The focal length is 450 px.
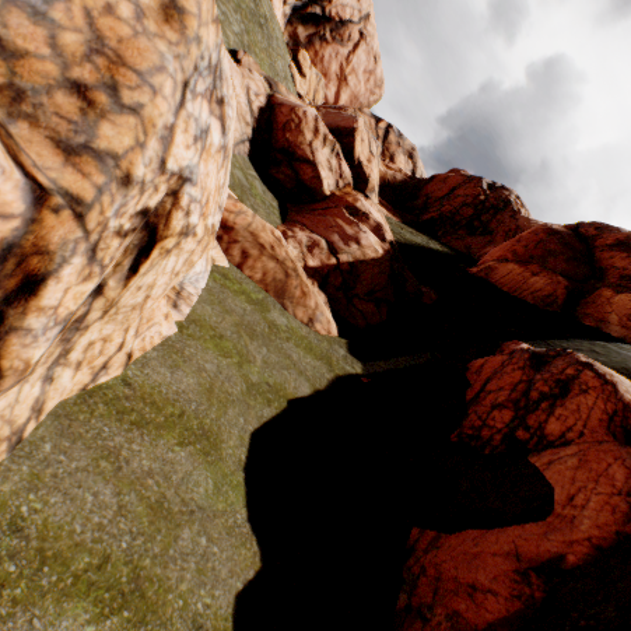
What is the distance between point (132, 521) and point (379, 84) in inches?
3129

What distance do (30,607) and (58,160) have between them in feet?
17.7

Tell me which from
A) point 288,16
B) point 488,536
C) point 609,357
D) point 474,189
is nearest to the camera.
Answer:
point 488,536

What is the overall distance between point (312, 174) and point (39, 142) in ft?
68.6

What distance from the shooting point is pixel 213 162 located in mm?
7967

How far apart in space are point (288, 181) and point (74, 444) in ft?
64.1

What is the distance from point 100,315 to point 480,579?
9100 mm

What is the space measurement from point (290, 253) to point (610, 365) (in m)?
13.0

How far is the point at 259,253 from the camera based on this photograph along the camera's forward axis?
16.0 metres

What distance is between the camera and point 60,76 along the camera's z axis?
492 cm

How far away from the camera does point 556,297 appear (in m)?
25.6

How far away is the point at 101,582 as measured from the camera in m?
7.03

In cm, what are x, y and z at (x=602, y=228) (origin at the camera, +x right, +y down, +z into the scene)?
(1916, -580, 2732)

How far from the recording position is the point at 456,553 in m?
10.5

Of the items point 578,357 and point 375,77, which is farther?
point 375,77

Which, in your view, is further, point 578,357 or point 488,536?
point 578,357

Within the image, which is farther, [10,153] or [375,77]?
[375,77]

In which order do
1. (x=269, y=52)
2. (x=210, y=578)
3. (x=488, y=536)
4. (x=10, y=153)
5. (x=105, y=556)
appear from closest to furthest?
(x=10, y=153) < (x=105, y=556) < (x=210, y=578) < (x=488, y=536) < (x=269, y=52)

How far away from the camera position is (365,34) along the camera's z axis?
65345mm

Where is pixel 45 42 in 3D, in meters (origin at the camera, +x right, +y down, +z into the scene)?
(-2.80, -2.89, 4.80)

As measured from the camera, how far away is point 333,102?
230ft

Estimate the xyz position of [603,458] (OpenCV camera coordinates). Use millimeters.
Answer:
(7467, 3642, 11161)

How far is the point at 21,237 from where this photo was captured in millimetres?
4801
